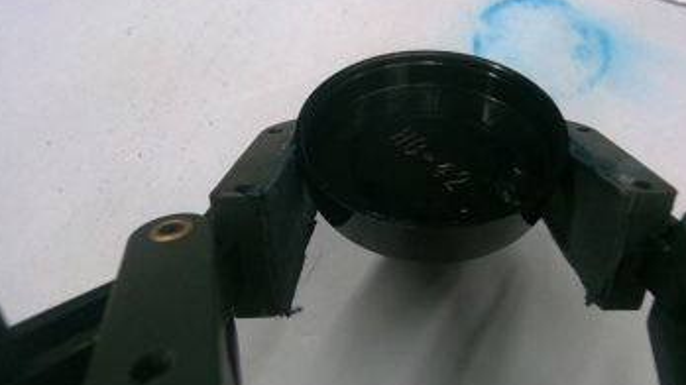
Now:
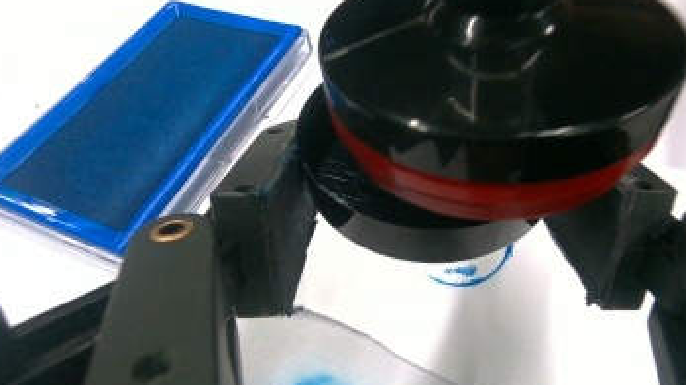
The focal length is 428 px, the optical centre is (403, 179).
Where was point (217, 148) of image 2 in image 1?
out of view
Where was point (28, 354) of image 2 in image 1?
on the gripper
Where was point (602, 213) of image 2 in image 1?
on the gripper
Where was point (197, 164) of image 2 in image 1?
out of view
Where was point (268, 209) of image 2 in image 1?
on the gripper
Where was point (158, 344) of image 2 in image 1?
on the gripper
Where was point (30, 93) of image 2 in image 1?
out of view
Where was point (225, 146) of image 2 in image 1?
out of view
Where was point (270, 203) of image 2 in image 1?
on the gripper
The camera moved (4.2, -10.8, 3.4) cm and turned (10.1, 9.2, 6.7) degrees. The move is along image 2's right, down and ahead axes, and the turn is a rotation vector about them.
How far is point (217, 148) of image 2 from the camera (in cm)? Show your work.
Match in image 1: out of view, so can't triangulate
Depth: about 18.1 cm
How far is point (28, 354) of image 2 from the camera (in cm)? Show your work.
Match in image 1: it moves with the camera, so can't triangulate
Depth: about 5.7 cm
